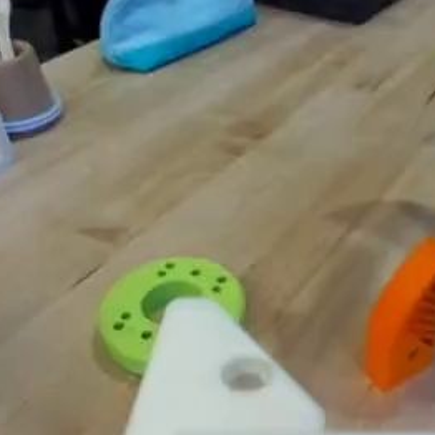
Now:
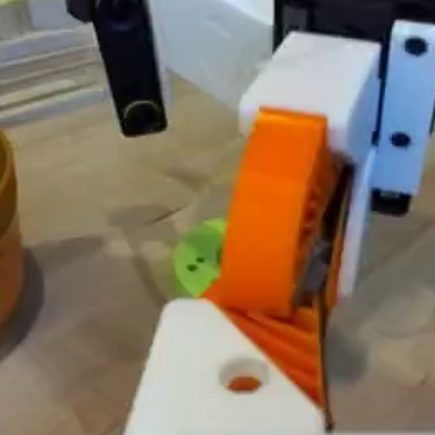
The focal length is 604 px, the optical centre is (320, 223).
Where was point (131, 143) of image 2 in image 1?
[40, 208]
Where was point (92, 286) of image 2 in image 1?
[19, 368]
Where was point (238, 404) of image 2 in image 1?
on the gripper
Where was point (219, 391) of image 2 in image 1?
on the gripper
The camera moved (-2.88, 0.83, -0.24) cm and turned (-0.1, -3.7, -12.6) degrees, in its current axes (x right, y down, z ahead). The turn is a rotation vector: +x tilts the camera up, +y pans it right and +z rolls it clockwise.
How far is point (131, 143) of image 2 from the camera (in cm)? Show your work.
Match in image 1: (40, 208)
Lens distortion: small
Corrected for the turn = (40, 208) rotated by (0.1, 3.7, 12.6) degrees = (95, 152)
Disparity in x = 95 - 131 = -36 px
Pixels from centre = 95 - 320 = -225 px
Depth = (focal length · move right - pixels from centre · move ahead) / disparity = (604 · (-2.88) - (-225) · (-0.24)) / (-36) = (-1739.52 - 54) / (-36) = -1793.52 / (-36) = 49.8 cm
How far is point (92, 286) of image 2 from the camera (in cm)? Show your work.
Match in image 1: (19, 368)
Lens distortion: small
Corrected for the turn = (19, 368) rotated by (0.1, 3.7, 12.6) degrees = (43, 300)
Disparity in x = 43 - 92 = -49 px
Pixels from centre = 43 - 320 = -277 px
Depth = (focal length · move right - pixels from centre · move ahead) / disparity = (604 · (-2.88) - (-277) · (-0.24)) / (-49) = (-1739.52 - 66.48) / (-49) = -1806 / (-49) = 36.9 cm
